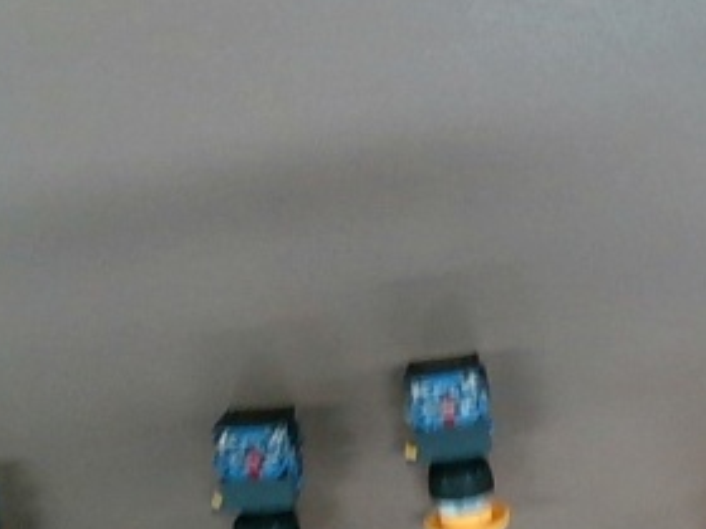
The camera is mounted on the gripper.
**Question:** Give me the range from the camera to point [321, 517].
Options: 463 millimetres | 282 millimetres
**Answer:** 463 millimetres

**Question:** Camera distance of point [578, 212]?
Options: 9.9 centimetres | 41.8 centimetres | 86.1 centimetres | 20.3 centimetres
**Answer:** 41.8 centimetres

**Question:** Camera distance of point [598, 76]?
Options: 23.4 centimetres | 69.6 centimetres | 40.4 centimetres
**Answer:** 40.4 centimetres

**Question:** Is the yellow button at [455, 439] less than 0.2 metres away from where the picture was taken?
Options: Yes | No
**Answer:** No

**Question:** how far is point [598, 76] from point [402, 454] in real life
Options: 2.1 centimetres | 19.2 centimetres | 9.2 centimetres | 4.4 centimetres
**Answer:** 19.2 centimetres

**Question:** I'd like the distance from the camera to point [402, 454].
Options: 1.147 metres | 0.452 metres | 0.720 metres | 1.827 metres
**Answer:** 0.452 metres

